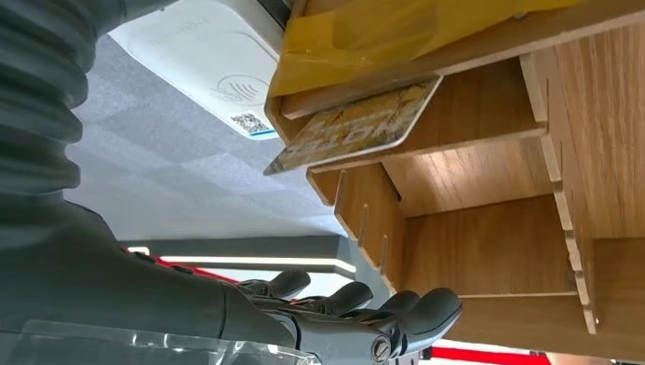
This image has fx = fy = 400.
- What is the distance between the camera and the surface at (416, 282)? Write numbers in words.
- eighteen centimetres
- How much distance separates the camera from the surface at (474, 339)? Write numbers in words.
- seventeen centimetres
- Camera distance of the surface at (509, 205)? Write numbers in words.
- seventeen centimetres
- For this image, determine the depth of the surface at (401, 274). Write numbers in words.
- nineteen centimetres
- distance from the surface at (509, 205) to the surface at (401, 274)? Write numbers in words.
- six centimetres
